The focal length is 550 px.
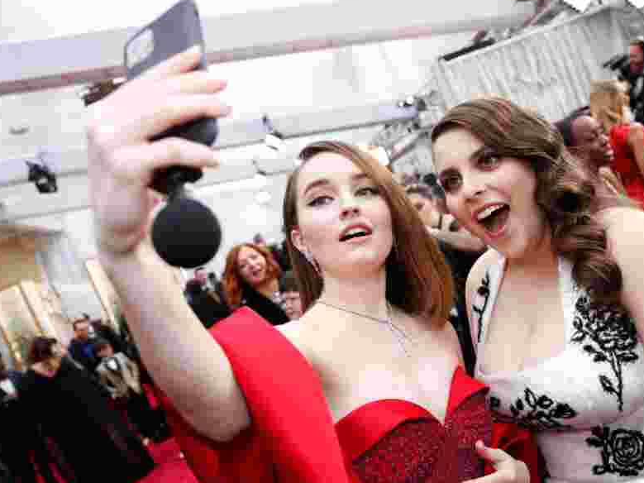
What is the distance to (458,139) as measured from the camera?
50.2 inches

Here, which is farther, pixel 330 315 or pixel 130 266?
pixel 330 315

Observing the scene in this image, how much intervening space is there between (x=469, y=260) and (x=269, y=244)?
1327 centimetres

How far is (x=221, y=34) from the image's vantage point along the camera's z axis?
5993 millimetres

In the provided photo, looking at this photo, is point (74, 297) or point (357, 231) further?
point (74, 297)

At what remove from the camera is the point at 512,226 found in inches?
48.8

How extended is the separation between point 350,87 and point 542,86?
4006 millimetres

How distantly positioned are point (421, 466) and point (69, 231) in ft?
49.9

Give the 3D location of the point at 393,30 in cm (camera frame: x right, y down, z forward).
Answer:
(86, -254, 670)

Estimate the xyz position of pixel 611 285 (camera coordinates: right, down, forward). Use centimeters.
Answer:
(59, 9, 111)

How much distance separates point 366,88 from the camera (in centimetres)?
1147

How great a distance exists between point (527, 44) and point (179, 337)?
28.3ft

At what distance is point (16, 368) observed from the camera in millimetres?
10747

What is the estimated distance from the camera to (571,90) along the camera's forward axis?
842 cm

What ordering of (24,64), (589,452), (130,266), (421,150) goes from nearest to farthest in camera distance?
(130,266), (589,452), (24,64), (421,150)

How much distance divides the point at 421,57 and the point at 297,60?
2784 mm

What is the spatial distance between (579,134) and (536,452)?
82.1 inches

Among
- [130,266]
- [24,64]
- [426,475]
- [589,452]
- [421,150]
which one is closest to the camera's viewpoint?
[130,266]

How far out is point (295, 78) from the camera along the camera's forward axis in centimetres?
970

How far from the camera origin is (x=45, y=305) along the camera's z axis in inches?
503

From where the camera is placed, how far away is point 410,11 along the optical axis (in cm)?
665

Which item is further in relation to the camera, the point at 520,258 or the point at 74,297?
the point at 74,297

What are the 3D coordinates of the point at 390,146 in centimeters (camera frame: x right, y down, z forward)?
(172, -236, 1386)
